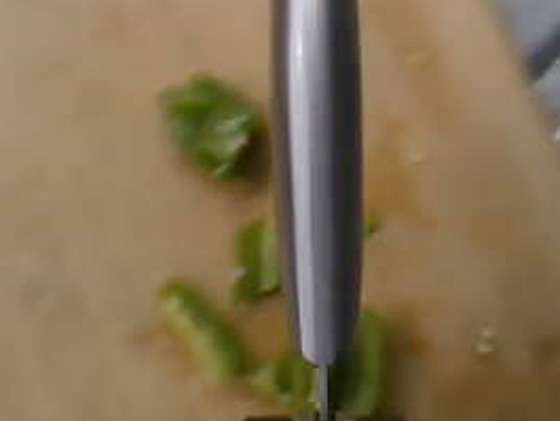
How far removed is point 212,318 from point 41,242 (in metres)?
0.07

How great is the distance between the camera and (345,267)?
16.1cm

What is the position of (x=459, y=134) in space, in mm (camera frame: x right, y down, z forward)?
(62, -26, 327)

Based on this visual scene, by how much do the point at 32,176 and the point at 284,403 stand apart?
0.12m

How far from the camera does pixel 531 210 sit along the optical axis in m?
0.33

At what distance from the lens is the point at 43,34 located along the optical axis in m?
0.35

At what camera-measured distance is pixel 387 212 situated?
0.33 m

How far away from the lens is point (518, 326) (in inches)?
12.92

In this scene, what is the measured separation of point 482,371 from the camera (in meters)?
0.33

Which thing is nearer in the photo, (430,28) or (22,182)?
(430,28)

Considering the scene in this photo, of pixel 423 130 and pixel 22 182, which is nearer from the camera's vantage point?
pixel 423 130

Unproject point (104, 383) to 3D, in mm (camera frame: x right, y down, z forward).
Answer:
(-62, 62, 351)

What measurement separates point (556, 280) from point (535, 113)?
58 mm

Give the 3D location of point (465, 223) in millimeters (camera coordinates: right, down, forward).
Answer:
(65, 4, 329)

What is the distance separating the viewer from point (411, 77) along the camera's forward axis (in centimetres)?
32.8

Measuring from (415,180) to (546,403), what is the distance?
0.291ft

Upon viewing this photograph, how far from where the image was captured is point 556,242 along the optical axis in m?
0.33

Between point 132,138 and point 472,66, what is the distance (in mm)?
123

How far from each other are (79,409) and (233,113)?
122mm

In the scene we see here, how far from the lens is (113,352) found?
13.77 inches
